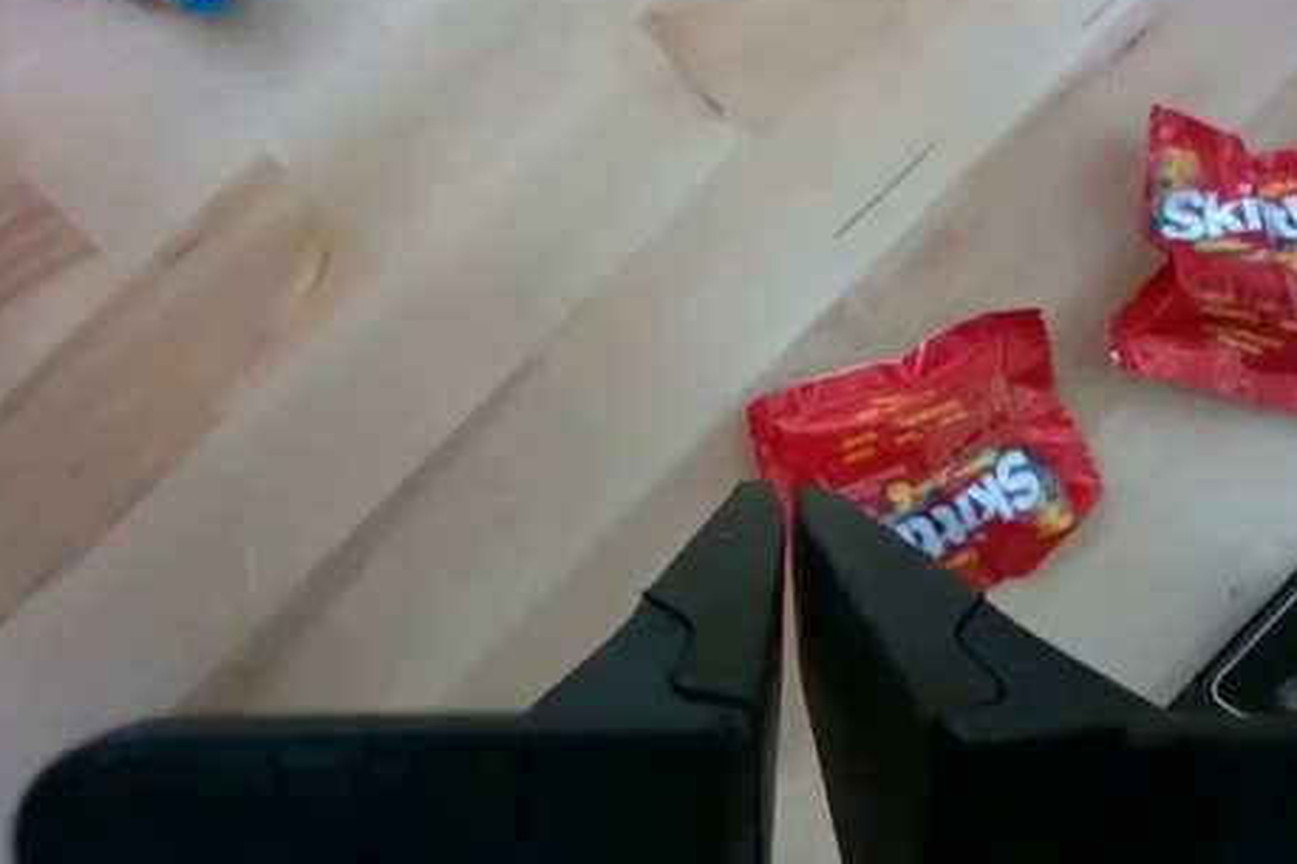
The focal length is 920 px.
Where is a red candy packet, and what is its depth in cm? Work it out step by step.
Location: (1253, 324)
Opposite edges: (1239, 397), (1286, 150)
Span in the image = √((1286 - 1239)² + (397 - 150)²) = 251 px
Actual span ≈ 6.7 cm
Distance = focal length · actual span / span in the image = 920 · 6.7 / 251 = 24.6 cm
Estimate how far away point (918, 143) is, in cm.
24.4
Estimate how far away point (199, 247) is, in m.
0.236
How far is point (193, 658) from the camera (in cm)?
23.5
